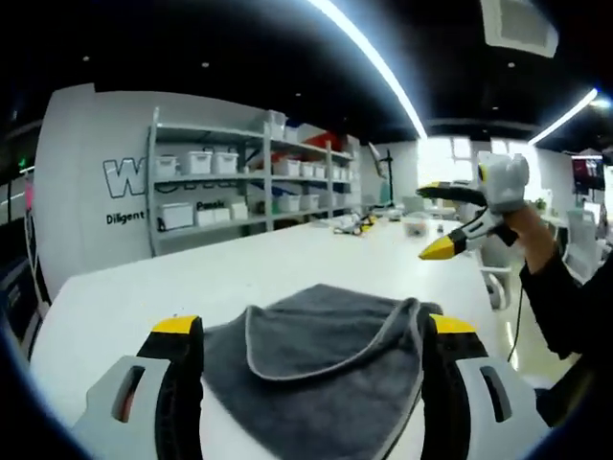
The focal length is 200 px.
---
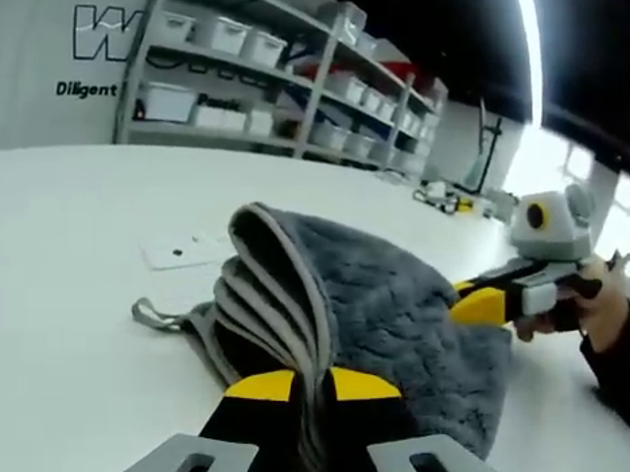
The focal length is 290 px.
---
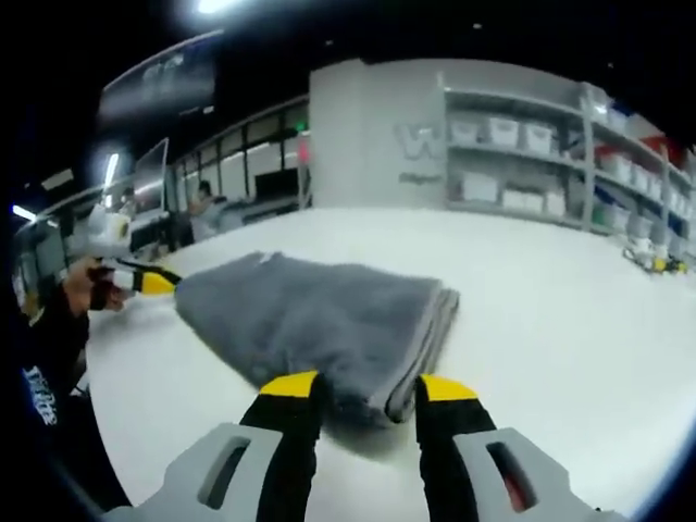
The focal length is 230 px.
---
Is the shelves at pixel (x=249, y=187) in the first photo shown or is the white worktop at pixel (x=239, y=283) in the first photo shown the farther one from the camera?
shelves
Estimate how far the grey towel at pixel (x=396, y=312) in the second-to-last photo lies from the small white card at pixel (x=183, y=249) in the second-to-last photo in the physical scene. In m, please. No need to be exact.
0.2
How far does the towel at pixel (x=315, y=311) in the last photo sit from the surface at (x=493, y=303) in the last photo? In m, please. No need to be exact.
0.2
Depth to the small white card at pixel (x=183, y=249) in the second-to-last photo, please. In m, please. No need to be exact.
0.3
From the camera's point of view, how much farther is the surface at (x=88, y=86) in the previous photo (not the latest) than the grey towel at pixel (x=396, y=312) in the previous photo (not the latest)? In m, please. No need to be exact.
1.3
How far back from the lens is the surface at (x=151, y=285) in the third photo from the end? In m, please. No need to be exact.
0.5
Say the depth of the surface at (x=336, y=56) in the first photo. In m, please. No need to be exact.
2.0
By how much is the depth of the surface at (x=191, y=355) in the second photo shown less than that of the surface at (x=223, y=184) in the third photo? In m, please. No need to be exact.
4.2
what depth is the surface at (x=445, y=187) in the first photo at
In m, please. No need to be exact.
0.3
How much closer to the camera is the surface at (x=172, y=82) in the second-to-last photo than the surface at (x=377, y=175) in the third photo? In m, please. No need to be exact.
0.7
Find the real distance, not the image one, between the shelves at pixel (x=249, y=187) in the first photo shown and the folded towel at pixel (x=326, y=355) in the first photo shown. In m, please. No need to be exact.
3.1
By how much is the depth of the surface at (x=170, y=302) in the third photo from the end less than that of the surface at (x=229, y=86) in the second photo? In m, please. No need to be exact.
2.0
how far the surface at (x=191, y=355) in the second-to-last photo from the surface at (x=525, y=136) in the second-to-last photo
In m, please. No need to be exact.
6.3
